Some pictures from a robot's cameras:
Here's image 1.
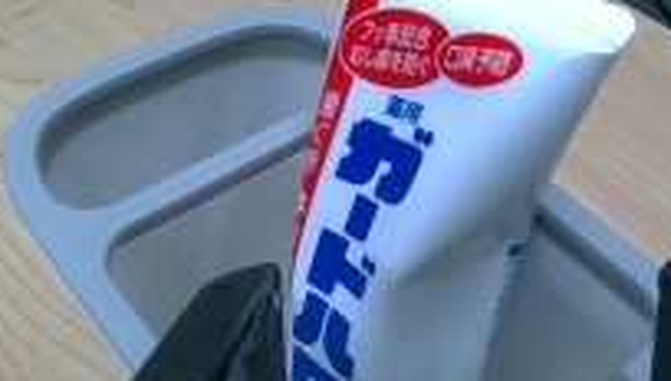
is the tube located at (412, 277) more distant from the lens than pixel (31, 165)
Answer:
no
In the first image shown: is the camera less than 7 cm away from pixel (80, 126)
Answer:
no
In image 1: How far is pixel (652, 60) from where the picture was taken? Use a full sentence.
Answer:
Relative to the camera, pixel (652, 60) sits at a depth of 33.1 cm.
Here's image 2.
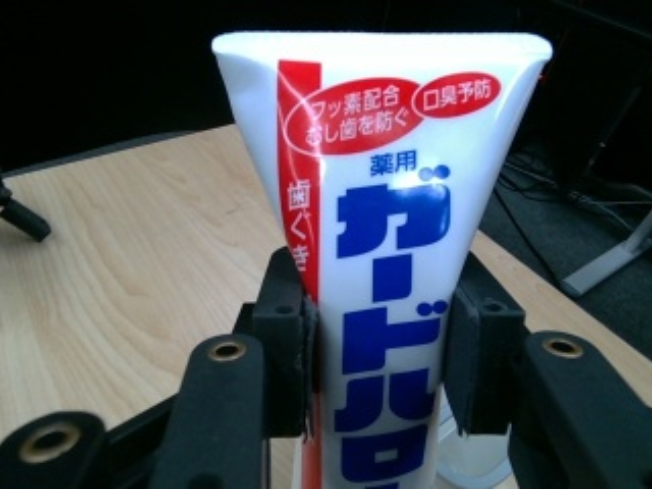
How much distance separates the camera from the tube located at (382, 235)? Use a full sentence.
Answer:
The picture puts the tube located at (382, 235) at a depth of 7.5 cm.
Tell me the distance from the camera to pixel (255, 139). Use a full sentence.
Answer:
The camera is separated from pixel (255, 139) by 7.4 cm.
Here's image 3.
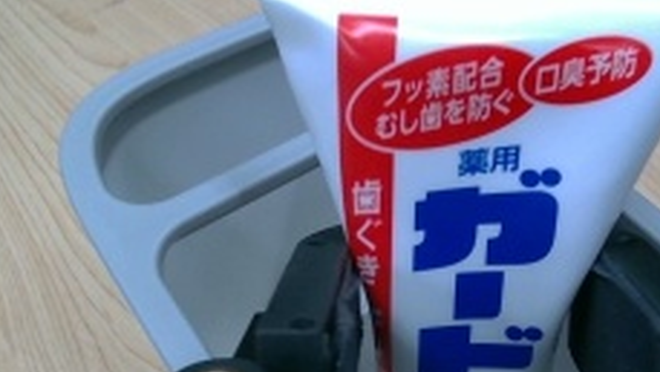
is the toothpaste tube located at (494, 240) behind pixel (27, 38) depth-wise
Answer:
no
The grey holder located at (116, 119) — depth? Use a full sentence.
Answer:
The picture puts the grey holder located at (116, 119) at a depth of 12.4 cm.
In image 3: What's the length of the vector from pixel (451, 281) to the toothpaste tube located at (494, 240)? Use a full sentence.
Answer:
Pixel (451, 281) and the toothpaste tube located at (494, 240) are 0.8 cm apart.
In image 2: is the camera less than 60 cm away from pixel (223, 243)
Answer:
yes
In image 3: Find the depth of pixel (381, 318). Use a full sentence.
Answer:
Measured from the camera, pixel (381, 318) is 8.2 cm away.
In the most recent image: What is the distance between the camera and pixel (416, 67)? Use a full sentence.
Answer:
From where the picture was taken, pixel (416, 67) is about 6.5 cm away.
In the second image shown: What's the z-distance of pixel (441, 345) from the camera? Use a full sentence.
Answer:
The distance from the camera to pixel (441, 345) comes out to 8.4 cm.
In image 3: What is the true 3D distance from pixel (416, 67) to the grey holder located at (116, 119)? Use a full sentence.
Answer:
Measured in 3D, the distance from pixel (416, 67) to the grey holder located at (116, 119) is 7.5 cm.
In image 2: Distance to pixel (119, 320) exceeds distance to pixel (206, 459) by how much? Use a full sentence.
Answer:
Taking pixel (206, 459) as the reference, pixel (119, 320) is farther away by 31.4 cm.
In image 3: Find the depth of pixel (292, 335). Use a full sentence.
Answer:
Pixel (292, 335) appears at a camera distance of 6.9 cm.
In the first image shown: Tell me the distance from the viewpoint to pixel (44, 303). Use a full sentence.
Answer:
From the lens, pixel (44, 303) is about 25.0 cm away.
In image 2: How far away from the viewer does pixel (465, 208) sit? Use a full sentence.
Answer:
The camera is separated from pixel (465, 208) by 7.5 cm.
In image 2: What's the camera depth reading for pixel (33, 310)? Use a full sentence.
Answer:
The camera sees pixel (33, 310) at a depth of 35.8 cm.
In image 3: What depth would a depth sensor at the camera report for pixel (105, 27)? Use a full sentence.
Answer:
Seen from the camera, pixel (105, 27) lies at a depth of 32.7 cm.
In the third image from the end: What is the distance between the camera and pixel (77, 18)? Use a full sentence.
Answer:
Pixel (77, 18) is at a depth of 35.2 cm.
